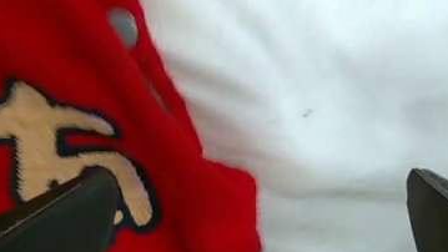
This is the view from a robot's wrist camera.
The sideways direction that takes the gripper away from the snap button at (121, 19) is right.
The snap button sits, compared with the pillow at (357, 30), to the left in the photo.
